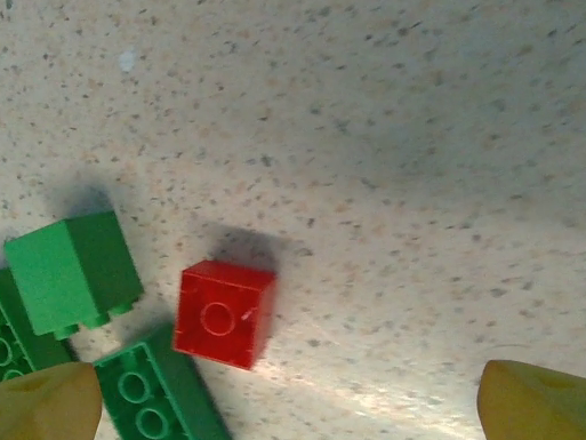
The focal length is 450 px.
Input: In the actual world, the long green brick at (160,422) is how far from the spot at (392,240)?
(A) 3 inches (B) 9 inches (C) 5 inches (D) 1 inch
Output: C
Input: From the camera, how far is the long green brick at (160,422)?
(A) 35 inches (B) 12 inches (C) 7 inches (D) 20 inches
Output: C
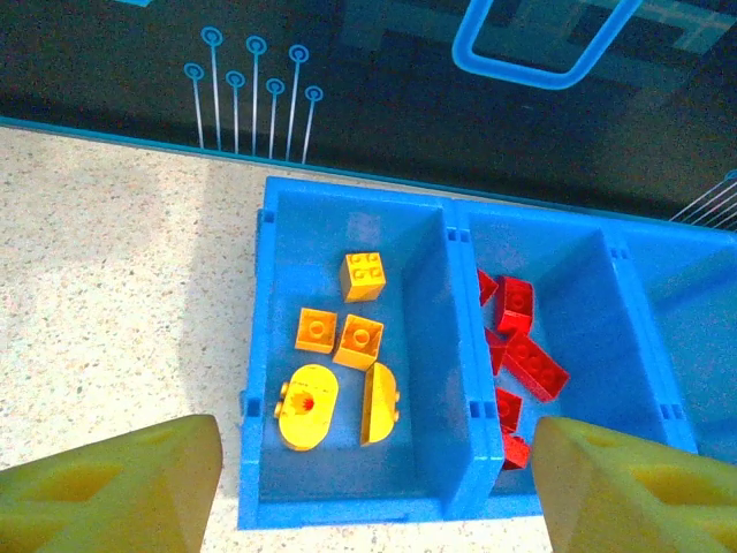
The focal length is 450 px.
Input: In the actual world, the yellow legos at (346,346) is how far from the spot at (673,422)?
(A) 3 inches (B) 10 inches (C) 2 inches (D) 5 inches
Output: B
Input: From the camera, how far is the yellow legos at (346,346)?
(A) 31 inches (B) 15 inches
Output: B
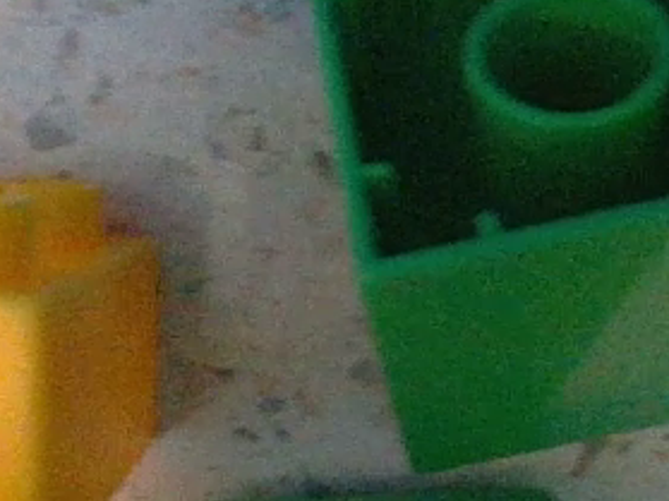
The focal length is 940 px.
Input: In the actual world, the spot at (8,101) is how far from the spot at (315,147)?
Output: 1 inch
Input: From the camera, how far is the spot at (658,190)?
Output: 3 inches
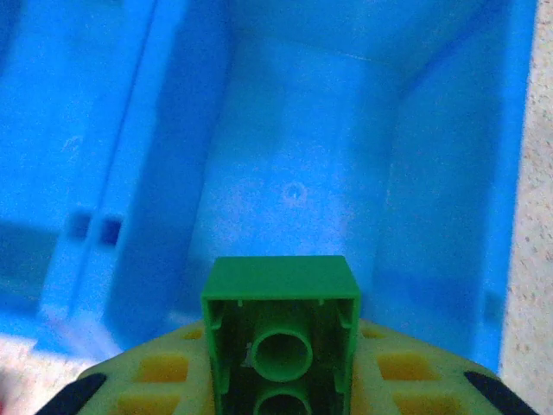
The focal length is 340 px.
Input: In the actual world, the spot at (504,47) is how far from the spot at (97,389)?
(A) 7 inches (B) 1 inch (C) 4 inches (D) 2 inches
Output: A
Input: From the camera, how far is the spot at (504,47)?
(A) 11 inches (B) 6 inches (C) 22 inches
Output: B
